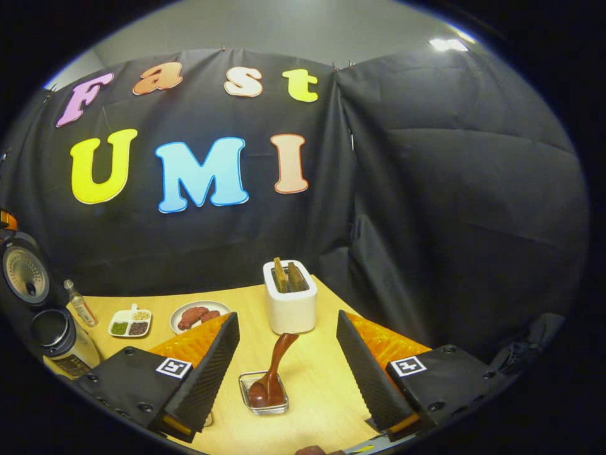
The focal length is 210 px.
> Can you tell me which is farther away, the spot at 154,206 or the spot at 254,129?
the spot at 254,129
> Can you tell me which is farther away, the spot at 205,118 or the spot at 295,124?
the spot at 295,124
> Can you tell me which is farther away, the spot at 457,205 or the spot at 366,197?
the spot at 366,197
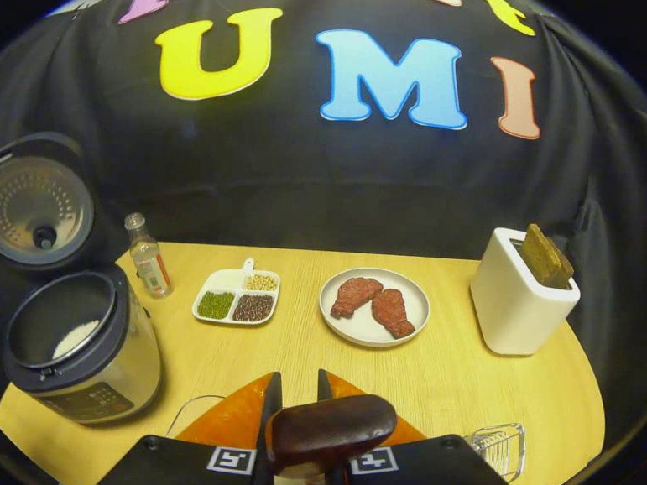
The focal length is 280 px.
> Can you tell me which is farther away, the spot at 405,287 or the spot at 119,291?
the spot at 405,287
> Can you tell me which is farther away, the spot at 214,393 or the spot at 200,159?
the spot at 200,159
